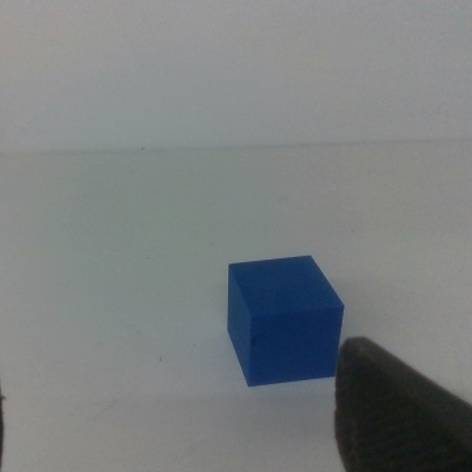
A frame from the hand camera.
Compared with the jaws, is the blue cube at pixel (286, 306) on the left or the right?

right

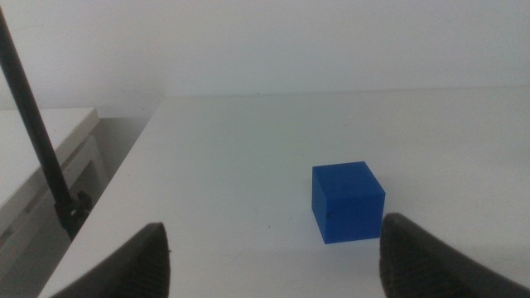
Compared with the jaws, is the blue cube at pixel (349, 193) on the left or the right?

right

